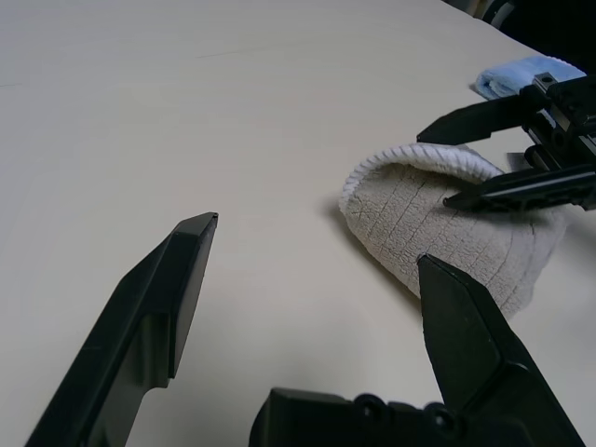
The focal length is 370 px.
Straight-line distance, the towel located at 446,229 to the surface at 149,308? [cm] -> 17.5 centimetres.
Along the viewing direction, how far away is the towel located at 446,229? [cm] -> 20.8 centimetres.
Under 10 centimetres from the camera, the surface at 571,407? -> No.
